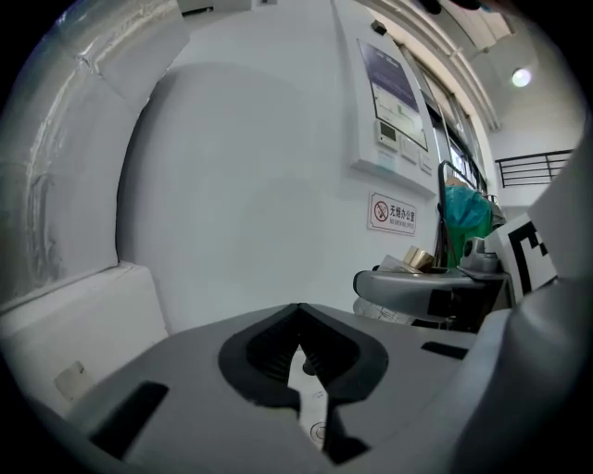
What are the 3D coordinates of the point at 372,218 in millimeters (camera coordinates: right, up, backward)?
(233, 54, -395)

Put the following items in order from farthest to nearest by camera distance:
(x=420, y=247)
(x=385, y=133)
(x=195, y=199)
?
(x=420, y=247)
(x=385, y=133)
(x=195, y=199)

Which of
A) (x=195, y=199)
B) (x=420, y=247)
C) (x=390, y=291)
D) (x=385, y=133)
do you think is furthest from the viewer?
(x=420, y=247)

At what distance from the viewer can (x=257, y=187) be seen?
12.20 inches

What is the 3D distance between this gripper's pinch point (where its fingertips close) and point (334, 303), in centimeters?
31.9

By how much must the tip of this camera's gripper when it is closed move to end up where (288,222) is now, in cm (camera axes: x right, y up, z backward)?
(-2.7, 8.7, -22.4)

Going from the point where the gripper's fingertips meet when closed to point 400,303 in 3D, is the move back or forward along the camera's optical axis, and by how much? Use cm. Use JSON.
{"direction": "back", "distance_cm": 2.8}

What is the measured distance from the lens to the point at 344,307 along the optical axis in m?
0.387

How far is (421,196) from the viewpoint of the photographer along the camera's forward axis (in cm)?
44.9

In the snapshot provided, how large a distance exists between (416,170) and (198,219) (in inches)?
26.62

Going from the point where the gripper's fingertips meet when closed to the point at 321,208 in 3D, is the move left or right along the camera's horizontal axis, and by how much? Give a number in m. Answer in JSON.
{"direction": "right", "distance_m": 0.057}

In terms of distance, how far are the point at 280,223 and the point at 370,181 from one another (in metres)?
0.304

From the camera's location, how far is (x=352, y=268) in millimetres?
386

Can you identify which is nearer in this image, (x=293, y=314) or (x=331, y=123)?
(x=293, y=314)

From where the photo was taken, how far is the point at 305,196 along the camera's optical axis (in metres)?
0.340

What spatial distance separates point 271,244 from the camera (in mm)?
326

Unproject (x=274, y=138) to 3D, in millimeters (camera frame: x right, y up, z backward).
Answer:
(-56, 249, -310)

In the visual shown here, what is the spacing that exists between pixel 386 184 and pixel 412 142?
21.8 centimetres

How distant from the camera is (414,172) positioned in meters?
0.372

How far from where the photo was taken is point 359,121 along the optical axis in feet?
1.044

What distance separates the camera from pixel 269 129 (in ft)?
0.997

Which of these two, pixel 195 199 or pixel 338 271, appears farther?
pixel 338 271

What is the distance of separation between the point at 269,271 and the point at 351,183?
32.8cm

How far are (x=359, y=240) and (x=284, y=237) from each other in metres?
0.216

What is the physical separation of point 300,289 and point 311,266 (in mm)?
67

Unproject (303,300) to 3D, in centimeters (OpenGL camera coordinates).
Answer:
(1.8, -17.1, -35.3)

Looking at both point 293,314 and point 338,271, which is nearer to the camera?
point 293,314
